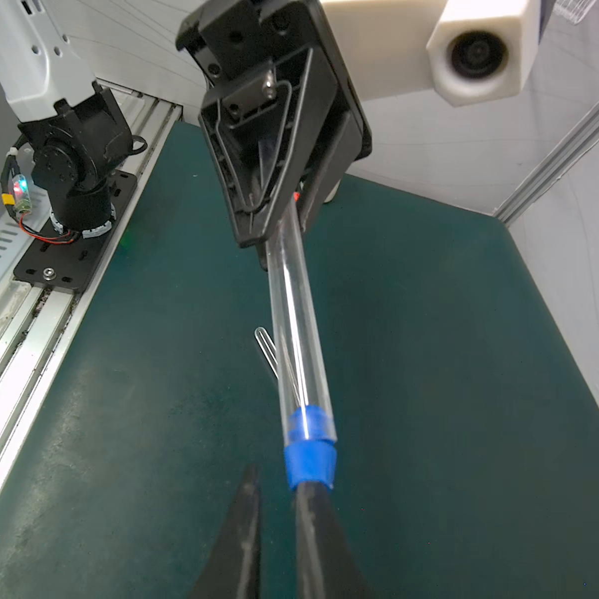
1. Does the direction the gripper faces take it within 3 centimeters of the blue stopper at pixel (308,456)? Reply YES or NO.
YES.
